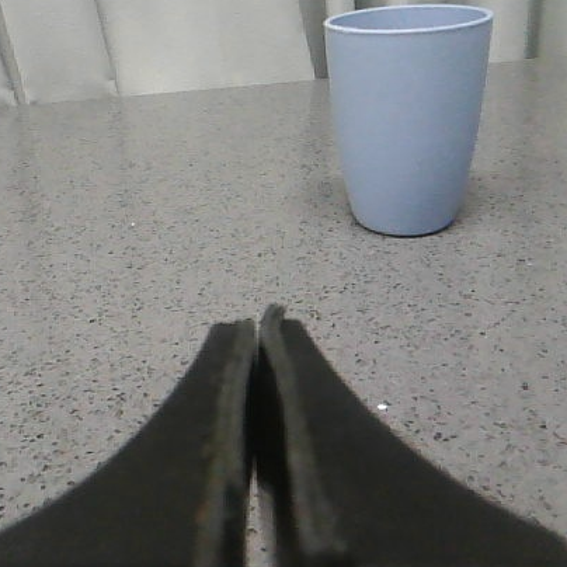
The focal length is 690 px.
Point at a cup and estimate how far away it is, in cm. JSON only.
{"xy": [409, 65], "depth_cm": 30.1}
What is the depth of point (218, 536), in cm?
6.3
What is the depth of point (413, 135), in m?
0.317
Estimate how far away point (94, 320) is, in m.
0.298
